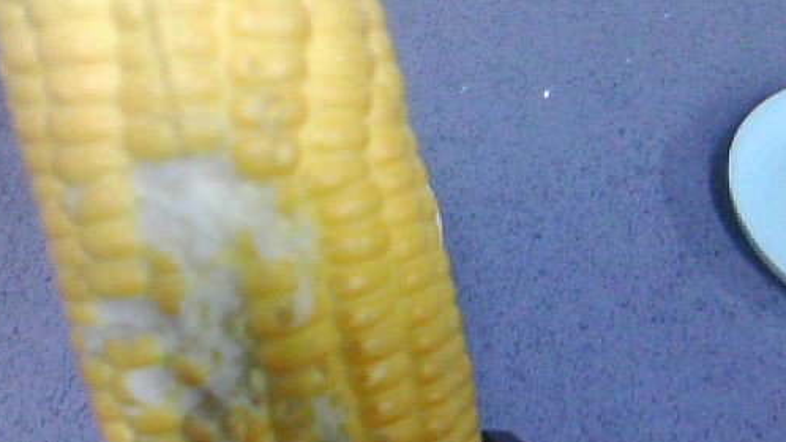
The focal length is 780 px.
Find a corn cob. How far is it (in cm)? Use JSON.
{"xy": [235, 201], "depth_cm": 8.9}
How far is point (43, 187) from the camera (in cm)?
9.2
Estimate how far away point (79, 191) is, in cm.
9.0
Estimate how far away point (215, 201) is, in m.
0.09
